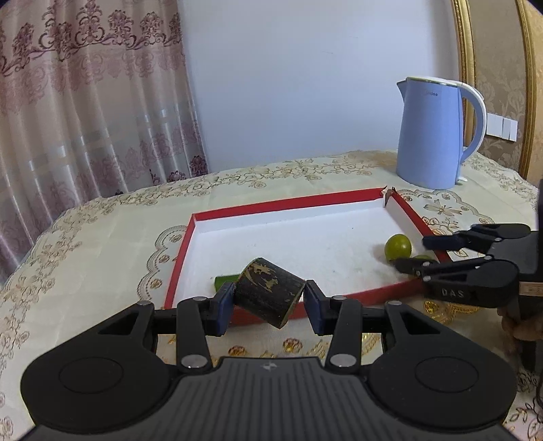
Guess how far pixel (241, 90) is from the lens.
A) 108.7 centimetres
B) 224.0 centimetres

A

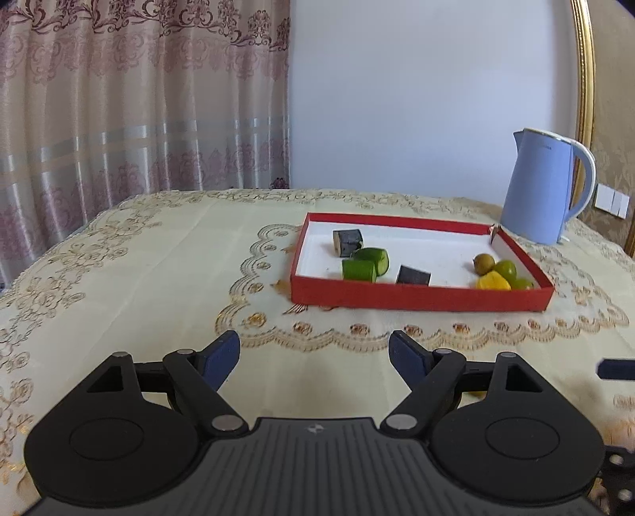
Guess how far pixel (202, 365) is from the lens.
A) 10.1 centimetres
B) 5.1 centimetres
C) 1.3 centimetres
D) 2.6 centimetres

A

